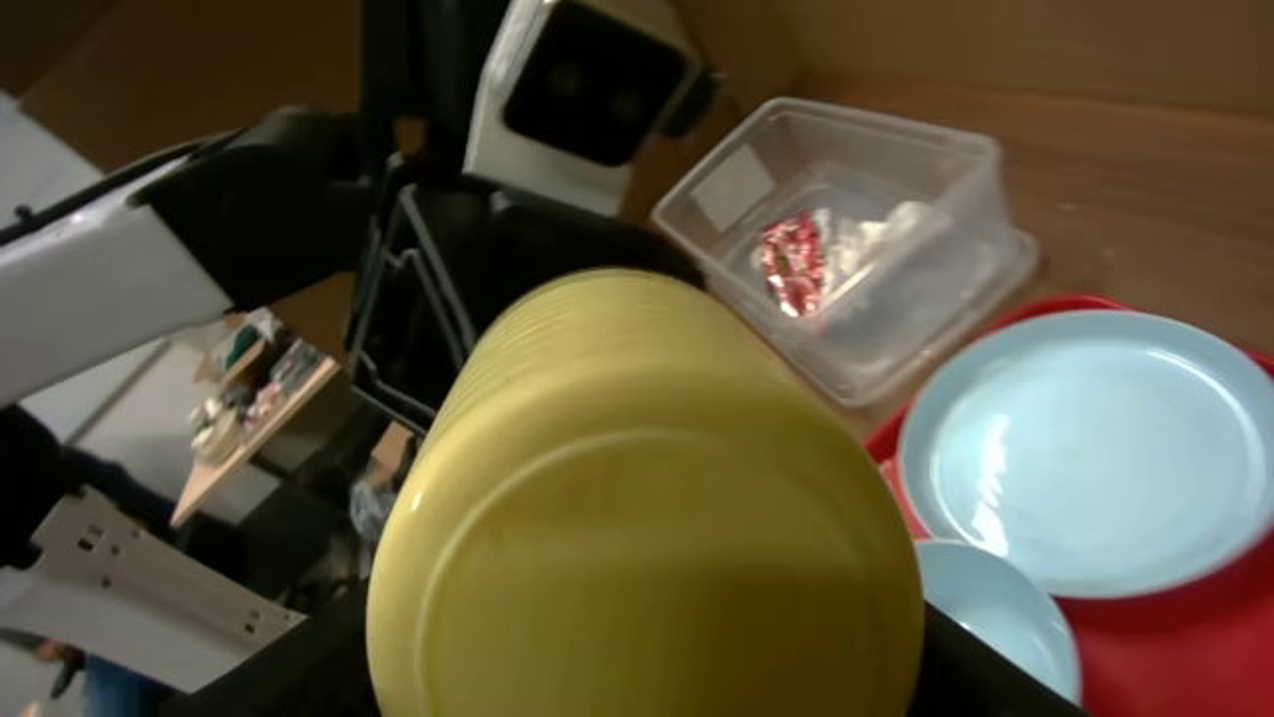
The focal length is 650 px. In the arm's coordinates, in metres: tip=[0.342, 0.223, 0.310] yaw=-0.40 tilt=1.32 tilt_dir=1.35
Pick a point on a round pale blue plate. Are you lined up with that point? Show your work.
Round pale blue plate: pixel (1089, 425)
Spot straight below the gripper: (629, 594)
Offset right in the picture ~ 0.107 m
Offset up in the picture ~ 0.207 m
Picture right, in the arm's axes = (cos(yaw), sin(yaw)) = (cos(-0.40), sin(-0.40)) = (0.921, -0.389)
Picture up, in the arm's axes = (-sin(yaw), cos(yaw)) = (0.389, 0.921)
Move = offset right * picture right + offset up * picture up = 0.107 * (0.921, -0.389) + 0.207 * (0.389, 0.921) = (0.179, 0.149) m
Target = tip + move = (0.342, 0.223) + (0.179, 0.149) = (0.521, 0.372) m
Length of the move = sqrt(0.179**2 + 0.149**2) = 0.233 m
Lined up (within 0.02 m)? 0.233 >= 0.02, so no
